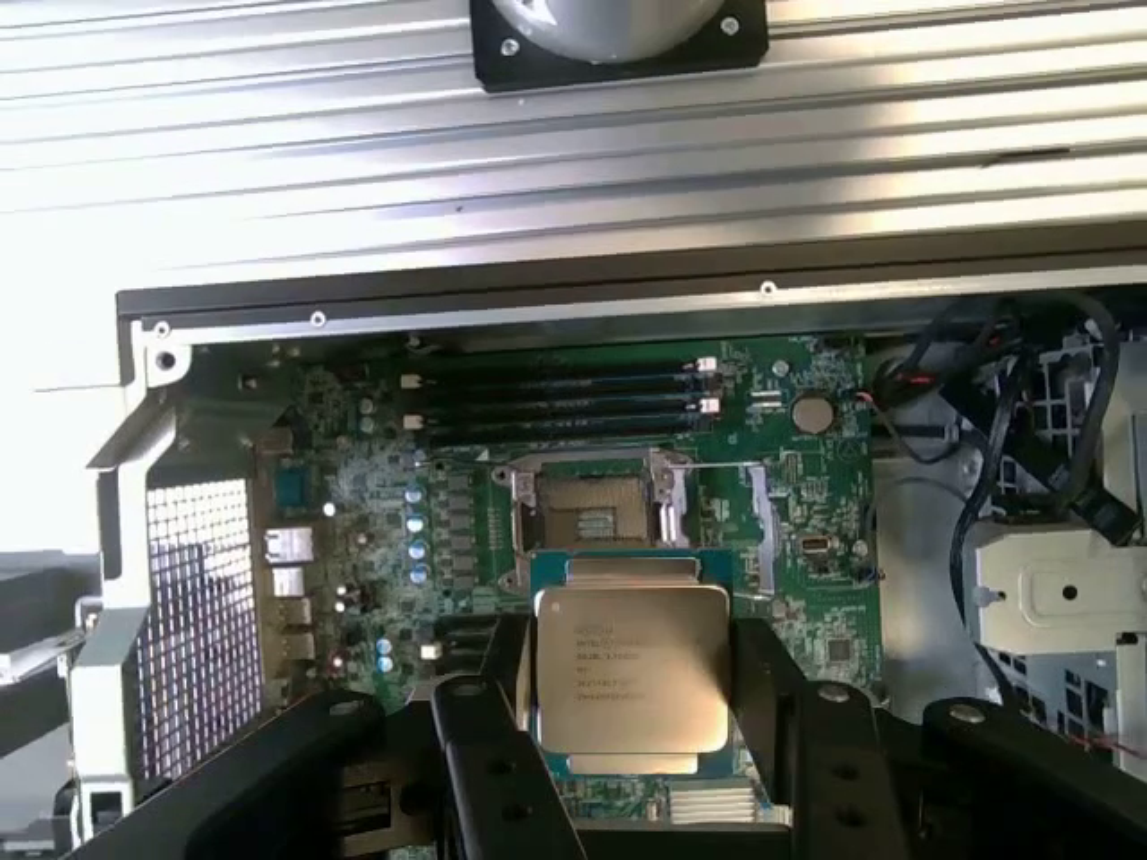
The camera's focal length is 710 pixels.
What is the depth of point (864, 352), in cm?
36.0
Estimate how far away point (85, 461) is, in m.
0.221
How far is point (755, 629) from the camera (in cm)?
13.6
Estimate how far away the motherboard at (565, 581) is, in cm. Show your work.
True size: about 29.5 cm
Opposite edges: (274, 584), (876, 578)
Apparent size = sqrt((876 - 274)^2 + (584 - 578)^2) = 602 px
Depth = focal length * true size / apparent size = 710 * 29.5 / 602 = 34.8 cm
